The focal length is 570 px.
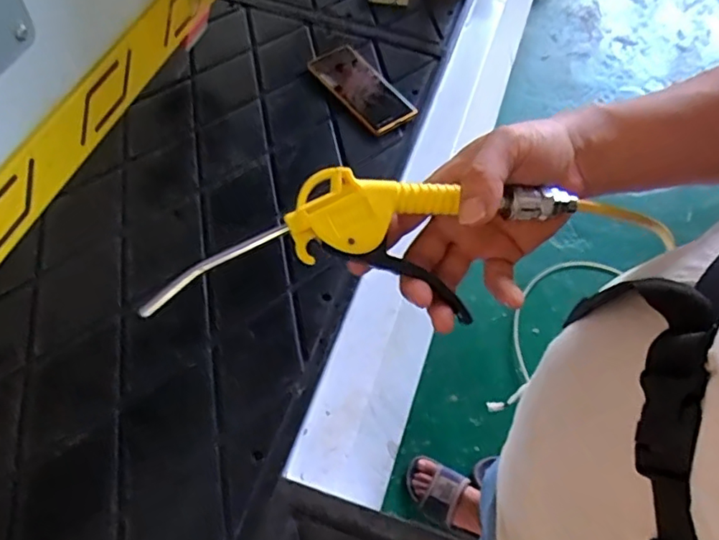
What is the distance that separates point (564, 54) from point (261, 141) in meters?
1.909

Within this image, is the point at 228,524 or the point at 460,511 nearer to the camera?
the point at 228,524

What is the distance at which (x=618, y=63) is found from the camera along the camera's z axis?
2.261 m

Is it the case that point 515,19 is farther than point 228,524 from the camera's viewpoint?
Yes

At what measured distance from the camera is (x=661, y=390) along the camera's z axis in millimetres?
308

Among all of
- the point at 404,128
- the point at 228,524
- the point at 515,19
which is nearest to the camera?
the point at 228,524

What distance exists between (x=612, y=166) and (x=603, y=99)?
2045 millimetres

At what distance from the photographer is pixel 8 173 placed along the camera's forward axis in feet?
1.151

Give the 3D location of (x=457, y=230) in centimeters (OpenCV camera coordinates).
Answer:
(6.7, -2.7, 38.7)

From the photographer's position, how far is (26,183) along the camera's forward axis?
365mm

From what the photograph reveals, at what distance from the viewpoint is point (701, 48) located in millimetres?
2388

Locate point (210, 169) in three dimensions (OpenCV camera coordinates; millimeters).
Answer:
(-190, -129, 723)

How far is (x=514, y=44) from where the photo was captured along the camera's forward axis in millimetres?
1120

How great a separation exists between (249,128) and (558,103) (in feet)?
5.676

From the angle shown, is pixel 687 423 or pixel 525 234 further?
pixel 525 234

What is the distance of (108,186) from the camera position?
0.677m

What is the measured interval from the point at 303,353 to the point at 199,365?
10.5 centimetres

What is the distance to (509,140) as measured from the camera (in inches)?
13.36

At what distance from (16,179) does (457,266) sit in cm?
29.0

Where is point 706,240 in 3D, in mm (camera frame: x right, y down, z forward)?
(227, -19, 371)

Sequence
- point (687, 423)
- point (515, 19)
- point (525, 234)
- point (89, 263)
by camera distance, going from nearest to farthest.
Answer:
1. point (687, 423)
2. point (525, 234)
3. point (89, 263)
4. point (515, 19)

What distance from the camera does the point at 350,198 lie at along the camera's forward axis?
0.341 metres

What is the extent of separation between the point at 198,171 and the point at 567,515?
569mm
